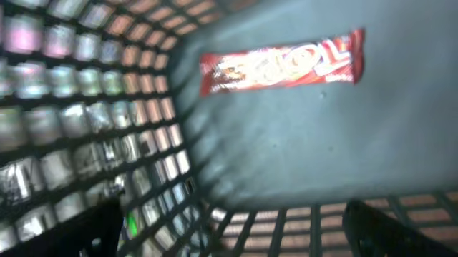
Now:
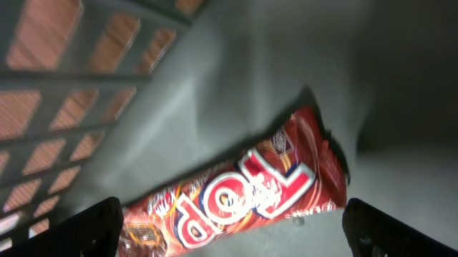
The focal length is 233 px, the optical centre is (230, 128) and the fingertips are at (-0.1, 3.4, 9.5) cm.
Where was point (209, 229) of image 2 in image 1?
[282, 72]
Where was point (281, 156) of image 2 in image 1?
[342, 44]
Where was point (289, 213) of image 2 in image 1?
[329, 76]
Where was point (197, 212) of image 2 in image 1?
[281, 61]
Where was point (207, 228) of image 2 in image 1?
[282, 71]
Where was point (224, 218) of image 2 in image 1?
[296, 66]
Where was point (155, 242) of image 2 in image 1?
[240, 75]
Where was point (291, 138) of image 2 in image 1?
[350, 39]
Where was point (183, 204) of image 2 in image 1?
[274, 55]
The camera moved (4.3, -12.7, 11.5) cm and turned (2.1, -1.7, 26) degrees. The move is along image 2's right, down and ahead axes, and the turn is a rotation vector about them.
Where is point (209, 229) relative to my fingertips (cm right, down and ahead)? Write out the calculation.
Same point in image 1: (282, 72)
Lens distortion: small
With the camera's turn undone = (282, 72) rotated by (-2.1, 1.7, -26) degrees = (261, 62)
Shift in y = 62 - 229 = -167 px
Pixels from centre = 62 - 128 = -66 px
Depth = (focal length * move down - pixels from centre * move ahead) / shift = (233 * (-12.7) - (-66) * 11.5) / (-167) = (-2959.1 - (-759)) / (-167) = -2200.1 / (-167) = 13.2 cm
Right of the camera = (x - centre x) * depth / focal length = (209 - 230) * 13.2 / 233 = -1.2 cm
Down from the camera = (y - centre y) * depth / focal length = (229 - 128) * 13.2 / 233 = 5.7 cm
From the fingertips = (right, down, depth) - fingertips = (-1.2, 5.7, 13.2) - (-0.1, 3.4, 9.5) = (-1.1, 2.3, 3.7) cm
Would closing now pinch that exact spot? no
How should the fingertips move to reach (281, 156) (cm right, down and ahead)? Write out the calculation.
Same point in image 1: (342, 44)
Lens distortion: small
With the camera's turn undone = (342, 44) rotated by (-2.1, 1.7, -26) degrees = (302, 11)
Shift in y = 11 - 156 = -145 px
Pixels from centre = 11 - 128 = -117 px
Depth = (focal length * move down - pixels from centre * move ahead) / shift = (233 * (-12.7) - (-117) * 11.5) / (-145) = (-2959.1 - (-1345.5)) / (-145) = -1613.6 / (-145) = 11.1 cm
Right of the camera = (x - centre x) * depth / focal length = (281 - 230) * 11.1 / 233 = 2.4 cm
Down from the camera = (y - centre y) * depth / focal length = (156 - 128) * 11.1 / 233 = 1.3 cm
From the fingertips = (right, down, depth) - fingertips = (2.4, 1.3, 11.1) - (-0.1, 3.4, 9.5) = (2.5, -2.1, 1.6) cm
Would closing now pinch that exact spot? no
